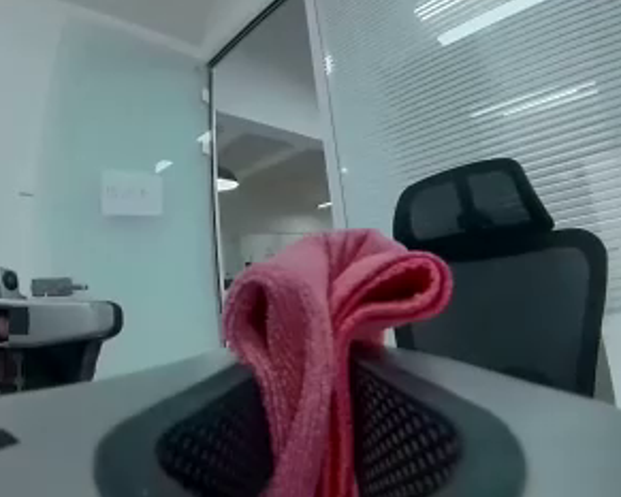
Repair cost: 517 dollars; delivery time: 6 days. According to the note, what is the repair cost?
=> 517 dollars
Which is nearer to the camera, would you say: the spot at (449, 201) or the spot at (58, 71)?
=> spot at (449, 201)
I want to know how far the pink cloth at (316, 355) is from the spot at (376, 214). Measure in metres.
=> 0.970
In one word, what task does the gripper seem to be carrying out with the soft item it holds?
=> Folding
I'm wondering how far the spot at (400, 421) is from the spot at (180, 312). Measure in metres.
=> 1.661
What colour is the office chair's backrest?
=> Black or dark grey
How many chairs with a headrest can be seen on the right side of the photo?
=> There is one chair with a headrest.
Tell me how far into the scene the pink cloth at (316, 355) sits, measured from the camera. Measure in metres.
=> 0.085
